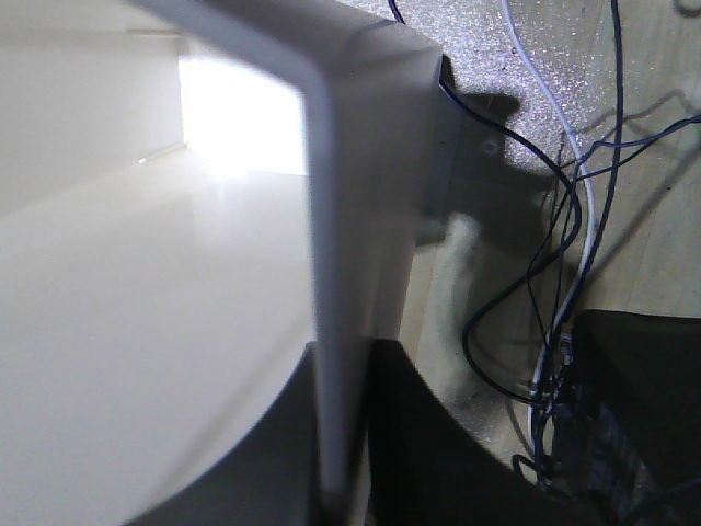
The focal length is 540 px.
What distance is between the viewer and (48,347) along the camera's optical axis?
282mm

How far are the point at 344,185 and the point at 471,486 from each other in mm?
43

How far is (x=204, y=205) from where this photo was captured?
19.56 inches

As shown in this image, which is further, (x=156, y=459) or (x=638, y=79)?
(x=638, y=79)

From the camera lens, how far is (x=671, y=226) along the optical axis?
2.152 ft

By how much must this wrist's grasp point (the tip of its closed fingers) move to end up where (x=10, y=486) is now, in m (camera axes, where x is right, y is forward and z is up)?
(-0.124, 0.079, -0.057)

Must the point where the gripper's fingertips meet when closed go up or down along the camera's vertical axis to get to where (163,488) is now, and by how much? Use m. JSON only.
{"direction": "down", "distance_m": 0.061}

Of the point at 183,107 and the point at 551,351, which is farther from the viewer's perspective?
the point at 551,351

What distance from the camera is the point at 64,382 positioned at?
257mm

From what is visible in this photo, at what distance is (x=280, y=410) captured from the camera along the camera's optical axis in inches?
3.44

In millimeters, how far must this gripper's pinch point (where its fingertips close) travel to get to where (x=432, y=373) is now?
648

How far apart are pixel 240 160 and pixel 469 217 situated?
289 millimetres

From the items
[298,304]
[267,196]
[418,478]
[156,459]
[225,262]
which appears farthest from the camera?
[267,196]

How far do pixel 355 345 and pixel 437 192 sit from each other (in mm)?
602

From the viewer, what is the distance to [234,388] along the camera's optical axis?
0.852ft

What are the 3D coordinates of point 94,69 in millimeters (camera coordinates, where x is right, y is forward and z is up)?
(-205, 438, 142)

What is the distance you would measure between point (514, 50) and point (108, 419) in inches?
22.78

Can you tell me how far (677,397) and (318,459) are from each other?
1.808ft

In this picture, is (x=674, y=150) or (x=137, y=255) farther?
(x=674, y=150)

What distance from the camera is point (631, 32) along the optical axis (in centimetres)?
61.0

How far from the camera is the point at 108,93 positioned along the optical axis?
46.5 centimetres

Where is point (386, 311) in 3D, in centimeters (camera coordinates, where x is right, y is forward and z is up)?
(1.0, 15.3, -1.8)

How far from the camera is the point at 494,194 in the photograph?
0.67 metres

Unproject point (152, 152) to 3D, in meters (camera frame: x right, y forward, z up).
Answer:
(-0.203, 0.558, 0.096)

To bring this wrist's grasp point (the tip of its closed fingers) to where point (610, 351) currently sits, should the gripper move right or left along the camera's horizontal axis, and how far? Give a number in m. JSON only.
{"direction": "right", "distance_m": 0.287}

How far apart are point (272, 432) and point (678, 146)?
0.69 metres

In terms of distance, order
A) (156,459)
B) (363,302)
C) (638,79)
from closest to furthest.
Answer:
(363,302) → (156,459) → (638,79)
